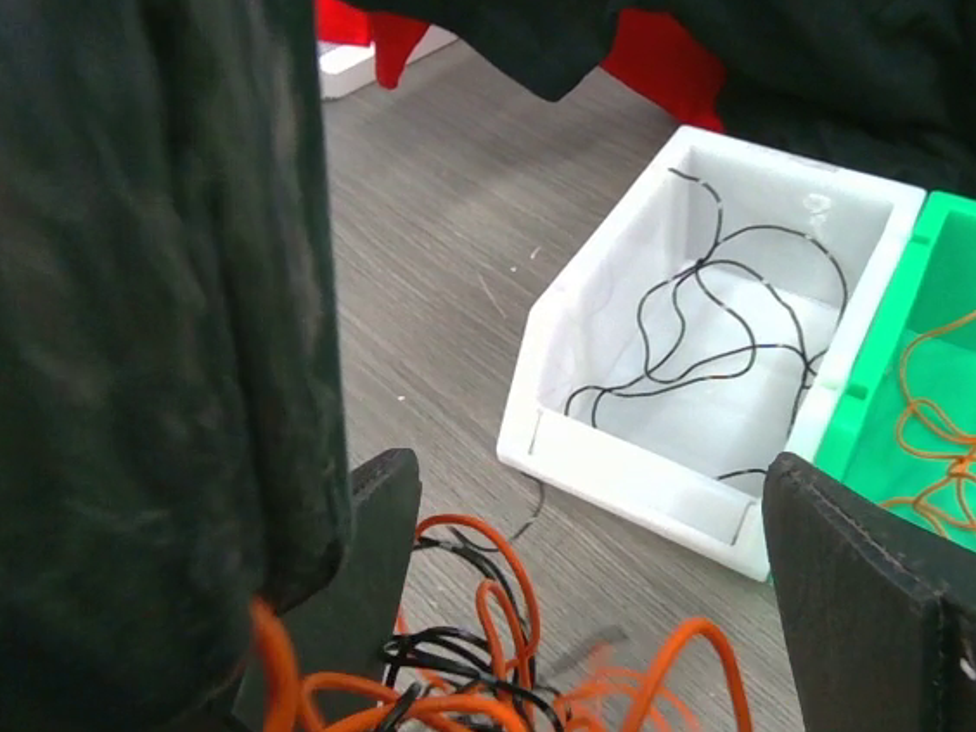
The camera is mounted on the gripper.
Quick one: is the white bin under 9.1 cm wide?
Nope

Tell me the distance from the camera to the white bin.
I'd estimate 29.0 cm.

